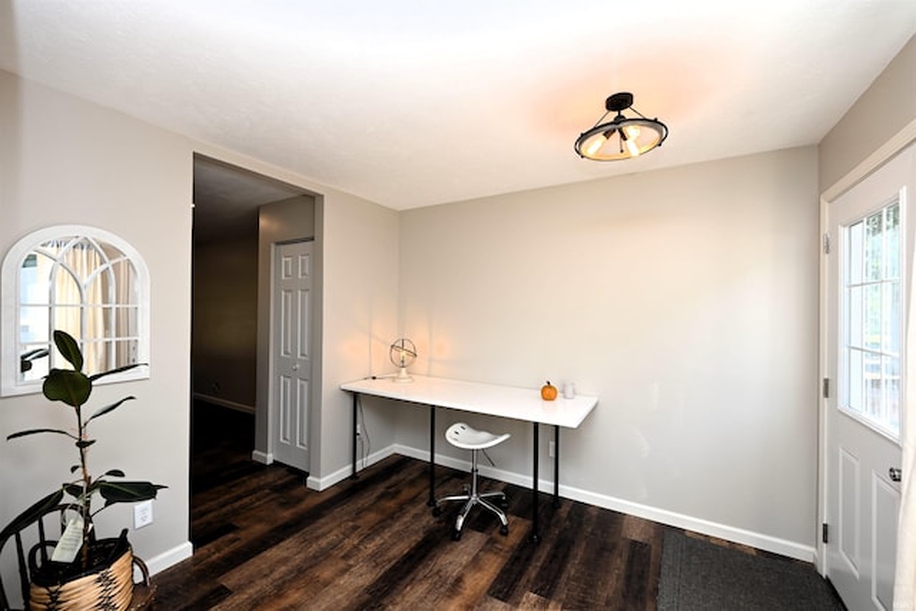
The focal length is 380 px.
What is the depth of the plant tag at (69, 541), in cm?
142.4
